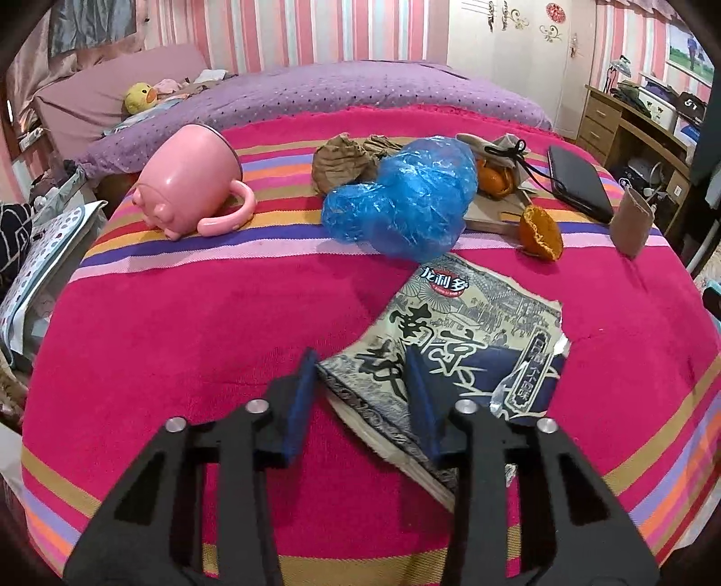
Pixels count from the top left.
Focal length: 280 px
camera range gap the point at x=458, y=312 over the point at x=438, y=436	6.4 centimeters
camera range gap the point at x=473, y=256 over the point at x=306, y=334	3.6 centimeters
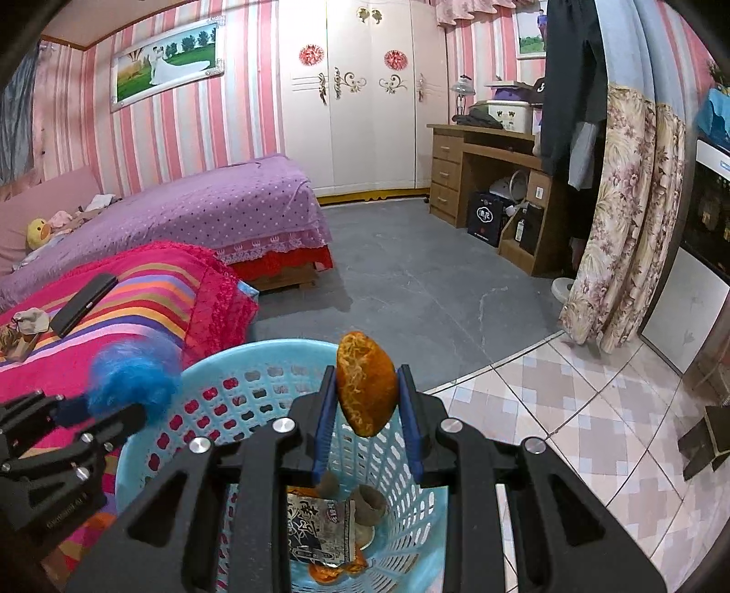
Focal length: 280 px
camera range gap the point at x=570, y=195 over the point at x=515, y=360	20.5 centimeters
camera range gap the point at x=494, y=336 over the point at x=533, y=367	14.6 centimeters
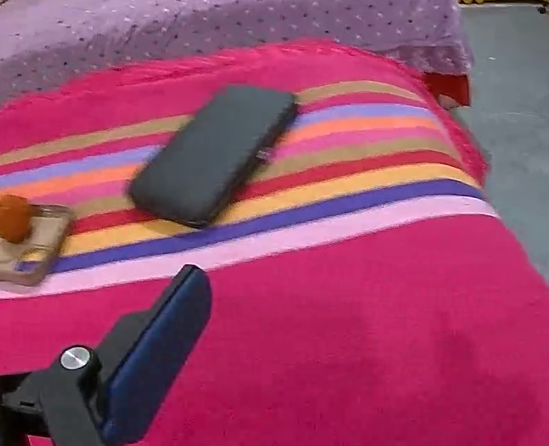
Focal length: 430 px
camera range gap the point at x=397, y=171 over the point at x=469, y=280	7.1 centimeters
